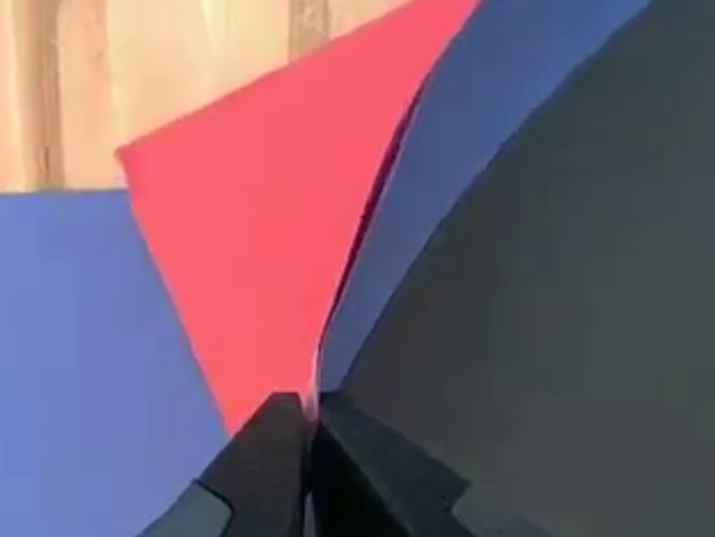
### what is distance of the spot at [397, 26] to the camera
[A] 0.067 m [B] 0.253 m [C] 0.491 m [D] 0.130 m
B

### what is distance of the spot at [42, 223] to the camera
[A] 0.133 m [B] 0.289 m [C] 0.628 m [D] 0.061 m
B

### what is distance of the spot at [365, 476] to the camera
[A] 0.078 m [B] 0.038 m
A

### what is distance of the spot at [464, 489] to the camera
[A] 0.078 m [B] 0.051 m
A

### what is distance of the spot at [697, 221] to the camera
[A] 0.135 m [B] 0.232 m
B

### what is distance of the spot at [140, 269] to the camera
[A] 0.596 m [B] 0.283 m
B

